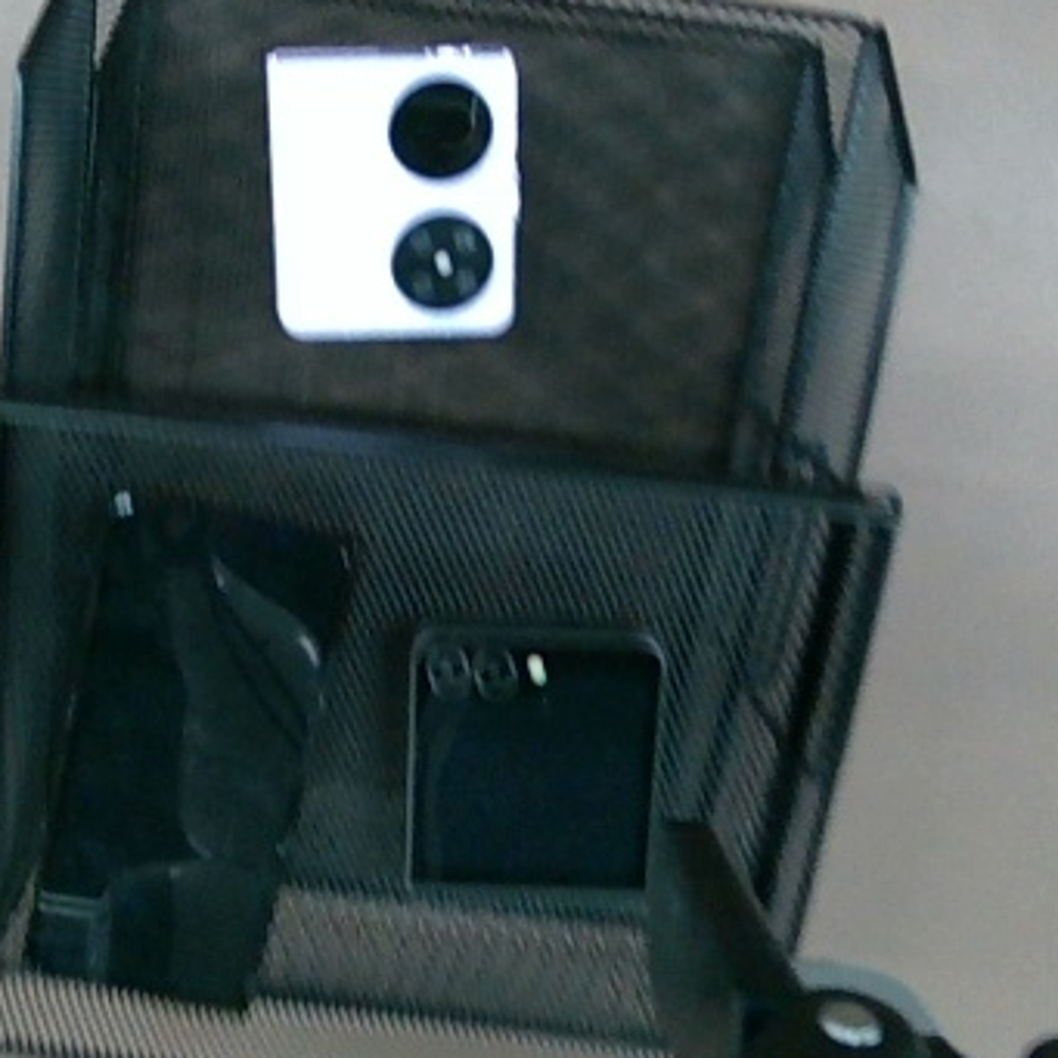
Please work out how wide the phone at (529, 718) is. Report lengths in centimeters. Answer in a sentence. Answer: I'd say 7.0cm.
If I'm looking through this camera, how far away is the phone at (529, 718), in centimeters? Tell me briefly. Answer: 33.9cm or so.
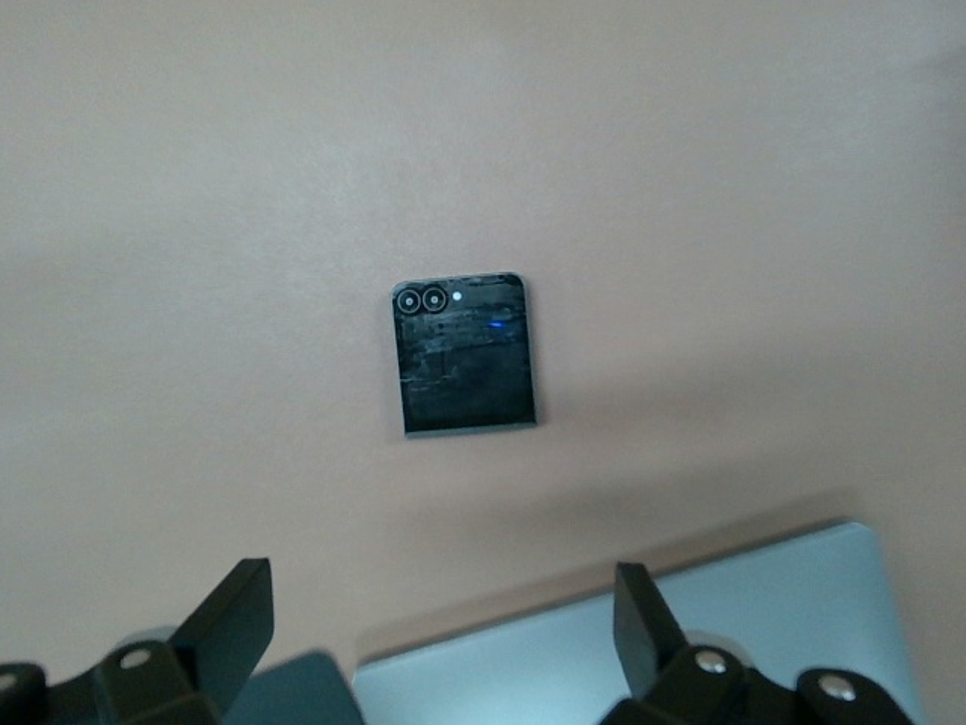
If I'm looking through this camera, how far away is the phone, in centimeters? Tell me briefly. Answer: 31.6cm or so.
